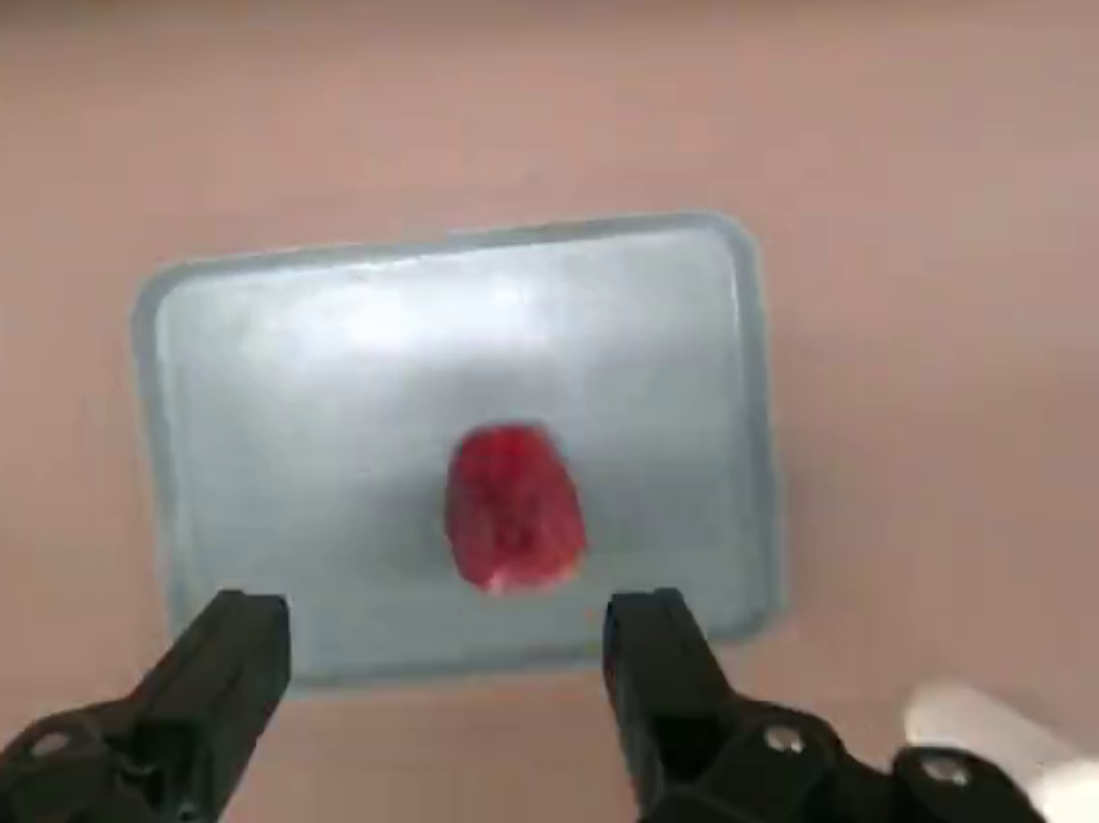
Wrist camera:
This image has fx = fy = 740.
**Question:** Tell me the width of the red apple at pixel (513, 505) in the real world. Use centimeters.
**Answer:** 6.8 cm

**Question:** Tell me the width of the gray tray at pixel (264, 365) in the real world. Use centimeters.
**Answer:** 24.8 cm

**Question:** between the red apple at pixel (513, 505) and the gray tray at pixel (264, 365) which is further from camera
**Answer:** the gray tray

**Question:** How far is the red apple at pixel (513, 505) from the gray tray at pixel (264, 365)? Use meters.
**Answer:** 0.164 m

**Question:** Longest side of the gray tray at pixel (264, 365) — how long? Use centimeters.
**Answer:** 35.2 cm

